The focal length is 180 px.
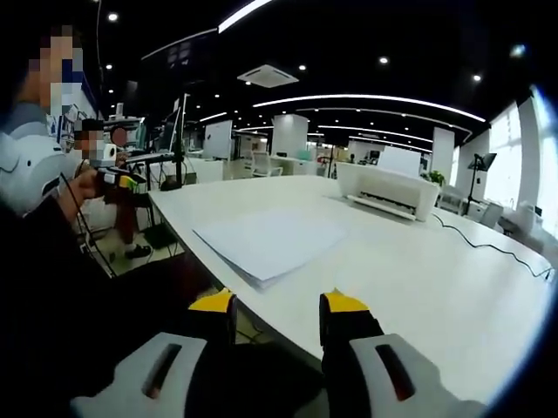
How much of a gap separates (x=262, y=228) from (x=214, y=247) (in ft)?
0.406

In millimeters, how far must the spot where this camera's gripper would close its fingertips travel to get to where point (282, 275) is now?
117

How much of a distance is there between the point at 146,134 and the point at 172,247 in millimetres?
1120

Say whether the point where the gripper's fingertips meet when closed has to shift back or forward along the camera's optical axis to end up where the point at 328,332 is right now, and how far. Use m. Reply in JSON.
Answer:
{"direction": "back", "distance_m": 0.061}

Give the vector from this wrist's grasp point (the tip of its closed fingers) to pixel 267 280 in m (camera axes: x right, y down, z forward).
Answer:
(-0.025, 0.035, 0.100)

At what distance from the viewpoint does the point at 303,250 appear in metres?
0.311

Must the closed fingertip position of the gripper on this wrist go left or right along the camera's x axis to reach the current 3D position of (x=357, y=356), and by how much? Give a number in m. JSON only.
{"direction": "right", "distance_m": 0.017}

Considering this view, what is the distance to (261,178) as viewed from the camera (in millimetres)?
1011

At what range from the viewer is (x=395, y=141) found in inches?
191.58

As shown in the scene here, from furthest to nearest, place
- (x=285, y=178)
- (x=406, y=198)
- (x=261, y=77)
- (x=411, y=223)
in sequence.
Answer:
(x=261, y=77) → (x=285, y=178) → (x=406, y=198) → (x=411, y=223)

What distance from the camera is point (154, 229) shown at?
70.12 inches

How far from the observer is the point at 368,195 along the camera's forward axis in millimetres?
700

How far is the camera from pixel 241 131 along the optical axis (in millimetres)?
5207

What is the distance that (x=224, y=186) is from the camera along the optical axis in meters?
0.760

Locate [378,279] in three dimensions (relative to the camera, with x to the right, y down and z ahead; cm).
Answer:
(15.1, 10.2, 23.3)

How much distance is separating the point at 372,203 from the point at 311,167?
347.8 cm

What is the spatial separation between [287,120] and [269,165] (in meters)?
2.750

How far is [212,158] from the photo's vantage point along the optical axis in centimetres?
288.6

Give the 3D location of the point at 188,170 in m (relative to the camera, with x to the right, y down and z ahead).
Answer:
(-1.086, -0.508, 2.009)

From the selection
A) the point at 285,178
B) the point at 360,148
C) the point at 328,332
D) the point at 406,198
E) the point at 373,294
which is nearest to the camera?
the point at 328,332

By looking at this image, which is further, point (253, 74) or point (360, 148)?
point (360, 148)

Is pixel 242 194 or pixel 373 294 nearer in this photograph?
pixel 373 294

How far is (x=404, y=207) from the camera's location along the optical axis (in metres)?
0.598

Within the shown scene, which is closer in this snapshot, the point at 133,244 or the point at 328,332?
the point at 328,332

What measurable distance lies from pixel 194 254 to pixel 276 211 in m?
0.283

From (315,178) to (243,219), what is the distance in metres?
0.956

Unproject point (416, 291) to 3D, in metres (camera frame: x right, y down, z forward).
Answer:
(0.207, 0.119, 0.198)
